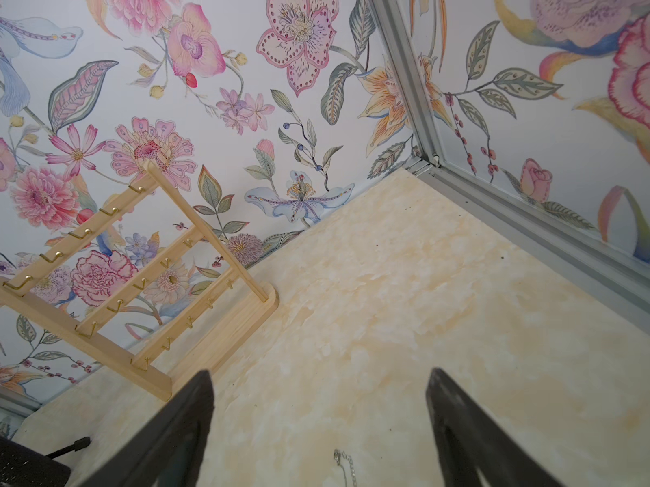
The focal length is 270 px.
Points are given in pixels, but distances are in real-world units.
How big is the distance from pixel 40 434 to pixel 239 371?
1.924 feet

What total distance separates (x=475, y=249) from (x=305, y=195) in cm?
36.5

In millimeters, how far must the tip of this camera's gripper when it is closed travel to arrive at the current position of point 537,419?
224

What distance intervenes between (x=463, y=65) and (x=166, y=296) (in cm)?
73.7

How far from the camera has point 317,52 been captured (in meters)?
0.487

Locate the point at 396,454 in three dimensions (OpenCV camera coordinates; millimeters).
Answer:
(64, 177, 253)

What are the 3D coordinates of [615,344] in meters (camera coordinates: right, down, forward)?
(0.233, 0.075, 0.226)

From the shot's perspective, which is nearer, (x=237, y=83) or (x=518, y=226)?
(x=518, y=226)

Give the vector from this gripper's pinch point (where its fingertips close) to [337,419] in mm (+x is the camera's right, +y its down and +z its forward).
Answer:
(15, 129, 203)

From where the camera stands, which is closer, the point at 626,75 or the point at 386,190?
the point at 626,75

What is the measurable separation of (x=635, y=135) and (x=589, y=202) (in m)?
0.101

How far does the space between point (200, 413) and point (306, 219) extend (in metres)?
0.558

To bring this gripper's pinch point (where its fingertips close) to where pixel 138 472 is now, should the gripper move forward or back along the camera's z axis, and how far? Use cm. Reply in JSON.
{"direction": "back", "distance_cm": 3.7}

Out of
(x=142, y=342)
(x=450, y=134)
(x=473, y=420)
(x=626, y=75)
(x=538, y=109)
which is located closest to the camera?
(x=473, y=420)

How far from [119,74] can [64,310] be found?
1.688 ft

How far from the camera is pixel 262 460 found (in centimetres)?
31.3

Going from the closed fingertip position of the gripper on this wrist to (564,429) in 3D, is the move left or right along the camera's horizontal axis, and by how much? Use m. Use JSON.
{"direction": "right", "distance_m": 0.179}

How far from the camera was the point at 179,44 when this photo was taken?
43.8cm

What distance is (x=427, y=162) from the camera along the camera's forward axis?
580 mm

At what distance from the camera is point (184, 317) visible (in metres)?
0.435

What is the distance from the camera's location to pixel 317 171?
590mm

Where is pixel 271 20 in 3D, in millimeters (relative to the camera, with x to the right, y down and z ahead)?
(-91, -355, 451)

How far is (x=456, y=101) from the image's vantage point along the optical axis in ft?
1.508

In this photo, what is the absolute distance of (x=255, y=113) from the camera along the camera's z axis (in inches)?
20.11

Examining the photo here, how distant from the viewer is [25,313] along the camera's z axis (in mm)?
328

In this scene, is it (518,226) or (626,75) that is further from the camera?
(518,226)

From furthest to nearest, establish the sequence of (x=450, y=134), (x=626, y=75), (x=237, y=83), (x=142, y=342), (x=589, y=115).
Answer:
(x=142, y=342), (x=450, y=134), (x=237, y=83), (x=589, y=115), (x=626, y=75)
